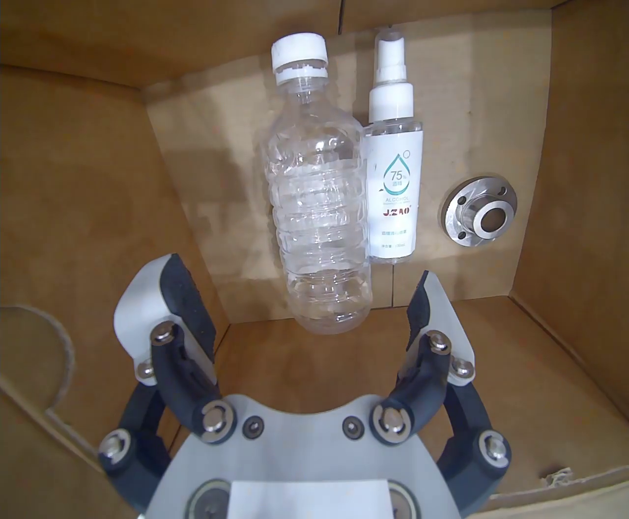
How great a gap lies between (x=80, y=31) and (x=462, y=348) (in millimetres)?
206

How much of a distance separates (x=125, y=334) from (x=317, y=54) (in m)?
0.16

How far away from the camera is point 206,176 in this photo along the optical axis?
0.627 ft

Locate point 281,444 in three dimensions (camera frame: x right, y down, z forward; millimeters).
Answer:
(-6, 43, 53)

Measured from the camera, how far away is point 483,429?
6.7 centimetres

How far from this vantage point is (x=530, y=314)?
0.19 metres

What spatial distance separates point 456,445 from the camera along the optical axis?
6.7 centimetres

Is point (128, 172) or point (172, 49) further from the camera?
point (128, 172)

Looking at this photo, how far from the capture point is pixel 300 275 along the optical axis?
0.525 feet

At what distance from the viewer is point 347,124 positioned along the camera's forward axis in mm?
135

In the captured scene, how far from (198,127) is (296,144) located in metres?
0.09

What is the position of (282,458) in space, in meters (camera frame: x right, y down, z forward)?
(-0.005, 0.044, 0.051)

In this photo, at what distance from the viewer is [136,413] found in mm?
72

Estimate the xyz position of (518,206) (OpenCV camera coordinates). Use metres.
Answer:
(0.172, -0.044, 0.180)

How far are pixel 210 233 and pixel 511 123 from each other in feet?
0.82

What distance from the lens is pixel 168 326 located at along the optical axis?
0.08 m

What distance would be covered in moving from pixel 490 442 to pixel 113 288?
0.19 metres

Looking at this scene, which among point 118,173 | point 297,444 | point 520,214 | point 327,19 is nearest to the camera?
point 297,444

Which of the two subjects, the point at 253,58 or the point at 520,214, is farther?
the point at 520,214

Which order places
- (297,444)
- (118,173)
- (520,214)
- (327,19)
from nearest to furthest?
1. (297,444)
2. (327,19)
3. (118,173)
4. (520,214)

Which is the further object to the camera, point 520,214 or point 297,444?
point 520,214

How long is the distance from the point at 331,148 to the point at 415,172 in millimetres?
60

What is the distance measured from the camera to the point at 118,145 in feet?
0.49
